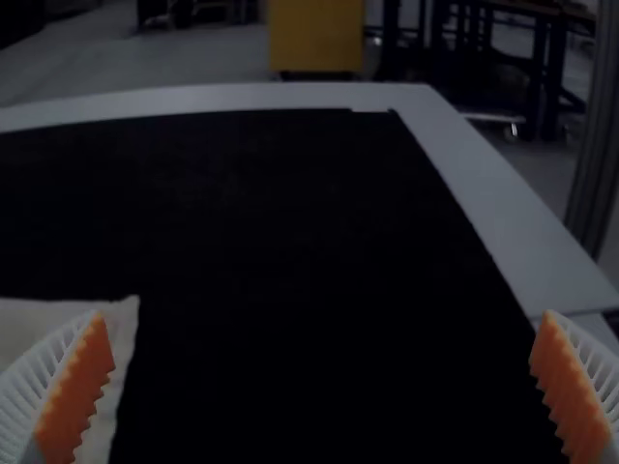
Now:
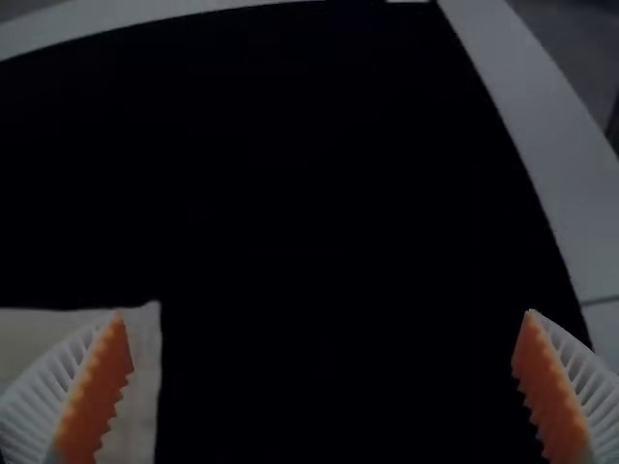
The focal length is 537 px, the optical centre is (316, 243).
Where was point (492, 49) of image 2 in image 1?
[445, 149]
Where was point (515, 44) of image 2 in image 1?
[466, 146]
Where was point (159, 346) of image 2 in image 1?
[134, 326]
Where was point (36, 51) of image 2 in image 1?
[36, 130]
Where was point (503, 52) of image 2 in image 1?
[454, 151]
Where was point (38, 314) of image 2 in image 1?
[23, 301]
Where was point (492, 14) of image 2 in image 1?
[447, 126]
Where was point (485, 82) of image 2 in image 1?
[436, 170]
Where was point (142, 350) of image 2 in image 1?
[118, 329]
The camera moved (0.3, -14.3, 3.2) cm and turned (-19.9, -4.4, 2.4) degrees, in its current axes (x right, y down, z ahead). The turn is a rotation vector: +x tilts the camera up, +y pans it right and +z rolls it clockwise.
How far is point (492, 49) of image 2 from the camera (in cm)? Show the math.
Same point in image 1: (445, 149)
Lens distortion: too large to triangulate
Depth: about 62.0 cm
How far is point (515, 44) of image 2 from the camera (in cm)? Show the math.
Same point in image 1: (466, 146)
Lens distortion: too large to triangulate
Depth: about 63.1 cm
